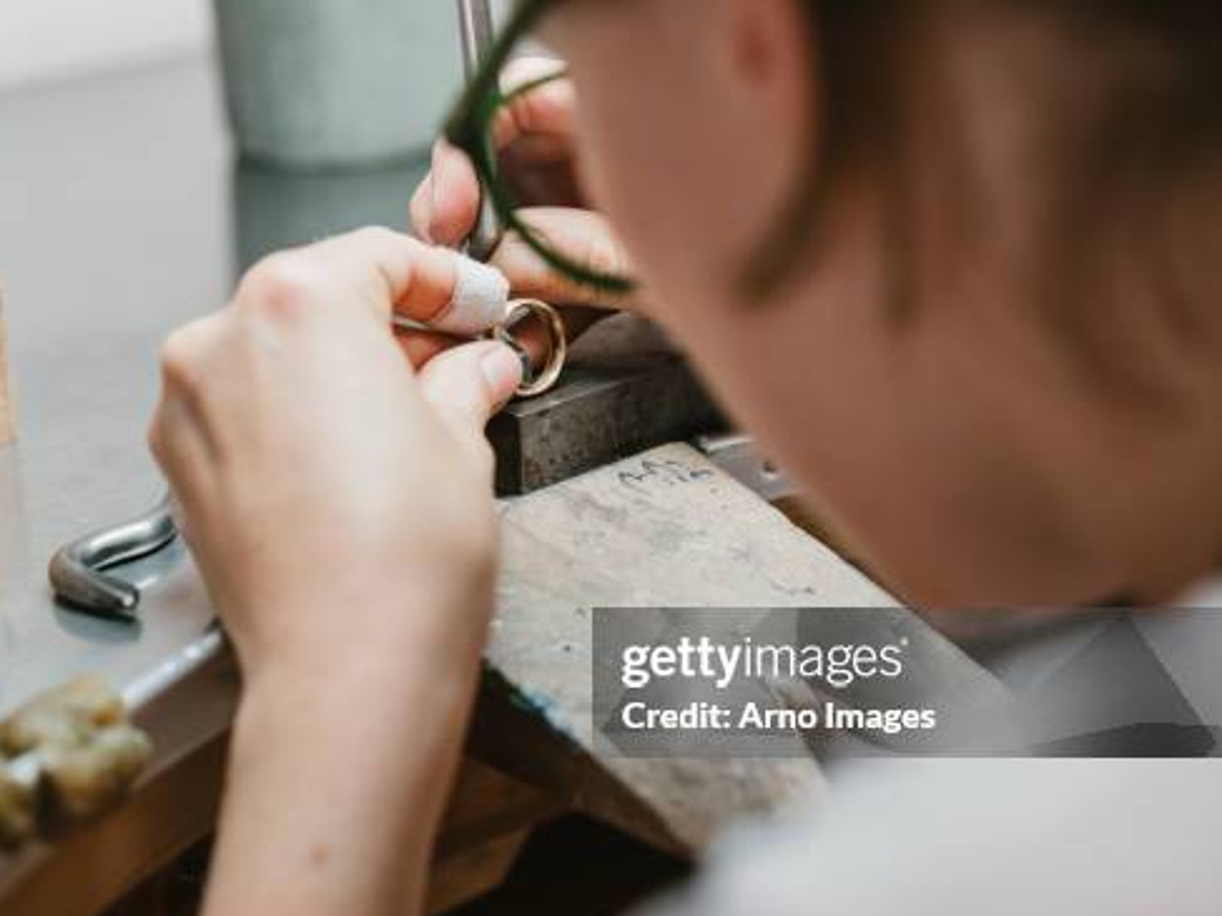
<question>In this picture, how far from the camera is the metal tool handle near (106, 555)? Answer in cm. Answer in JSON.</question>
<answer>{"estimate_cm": 57}</answer>
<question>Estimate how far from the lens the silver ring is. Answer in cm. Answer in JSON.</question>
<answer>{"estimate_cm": 60}</answer>
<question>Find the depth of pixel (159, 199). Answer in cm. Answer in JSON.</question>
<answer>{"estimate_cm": 82}</answer>
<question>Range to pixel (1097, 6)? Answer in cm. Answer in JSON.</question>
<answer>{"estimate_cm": 38}</answer>
